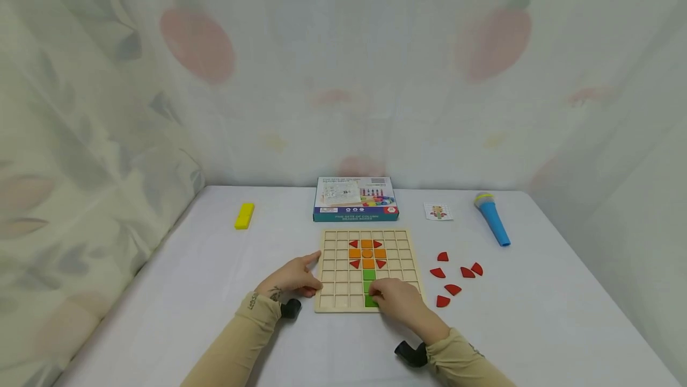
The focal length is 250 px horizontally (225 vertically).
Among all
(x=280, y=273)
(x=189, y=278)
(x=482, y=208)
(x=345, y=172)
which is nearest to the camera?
(x=280, y=273)

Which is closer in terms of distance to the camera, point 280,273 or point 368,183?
point 280,273

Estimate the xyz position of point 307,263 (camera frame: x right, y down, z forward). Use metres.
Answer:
(-0.094, 0.170, 0.547)

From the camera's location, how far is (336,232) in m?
0.645

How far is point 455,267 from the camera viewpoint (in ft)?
1.883

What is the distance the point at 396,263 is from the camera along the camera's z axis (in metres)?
0.578

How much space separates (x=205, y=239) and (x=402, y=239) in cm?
49.3

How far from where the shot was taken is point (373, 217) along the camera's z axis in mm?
674

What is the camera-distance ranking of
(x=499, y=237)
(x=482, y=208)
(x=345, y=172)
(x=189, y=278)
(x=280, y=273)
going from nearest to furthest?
1. (x=280, y=273)
2. (x=189, y=278)
3. (x=499, y=237)
4. (x=482, y=208)
5. (x=345, y=172)

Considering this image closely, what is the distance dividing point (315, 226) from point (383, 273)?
218mm

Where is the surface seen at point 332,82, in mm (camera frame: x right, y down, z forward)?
(-40, -276, 570)

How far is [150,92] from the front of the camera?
54.0cm

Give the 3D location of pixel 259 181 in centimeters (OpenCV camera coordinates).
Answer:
(-30.1, -4.3, 82.9)

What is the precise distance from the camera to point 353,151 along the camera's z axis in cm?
72.5

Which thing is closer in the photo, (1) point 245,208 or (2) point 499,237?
(2) point 499,237

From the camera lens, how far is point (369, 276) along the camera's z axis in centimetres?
55.3

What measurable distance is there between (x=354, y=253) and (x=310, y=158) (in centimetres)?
33.5

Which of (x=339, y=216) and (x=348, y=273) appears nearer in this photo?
(x=348, y=273)

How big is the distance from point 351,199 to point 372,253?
178 millimetres

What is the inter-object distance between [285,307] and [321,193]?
0.338 m

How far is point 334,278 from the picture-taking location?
1.785ft

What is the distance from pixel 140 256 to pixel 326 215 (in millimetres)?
432

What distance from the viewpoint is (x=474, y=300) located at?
0.518m
